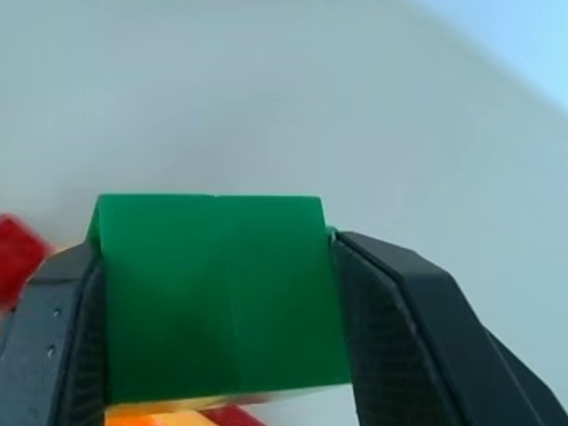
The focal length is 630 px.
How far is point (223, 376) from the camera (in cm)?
9.1
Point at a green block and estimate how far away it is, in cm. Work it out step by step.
Position in the image: (221, 283)
Opposite edges: (210, 196), (226, 393)
Span in the image = √((226 - 210)² + (393 - 196)²) = 198 px
Actual span ≈ 3.0 cm
Distance from the camera = focal length × actual span / span in the image = 630 × 3.0 / 198 = 9.5 cm
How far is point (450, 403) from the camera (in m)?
0.06
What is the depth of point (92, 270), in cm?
8.6
